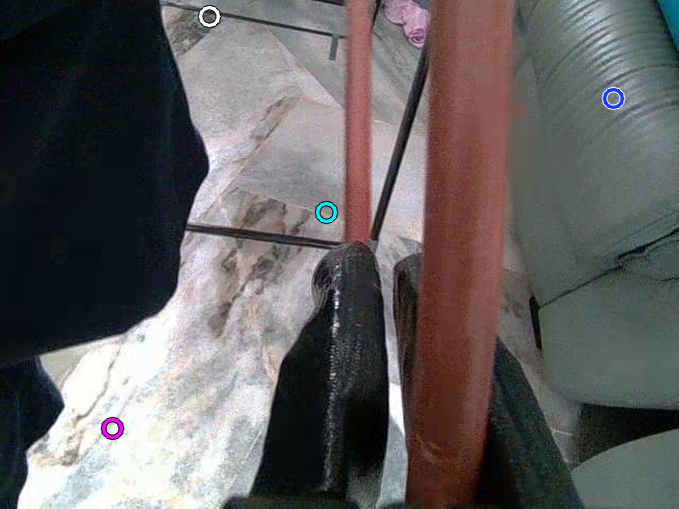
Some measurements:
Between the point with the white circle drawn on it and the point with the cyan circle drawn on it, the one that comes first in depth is the point with the cyan circle drawn on it.
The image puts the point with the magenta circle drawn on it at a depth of 645 mm.
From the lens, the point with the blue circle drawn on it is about 595 mm away.
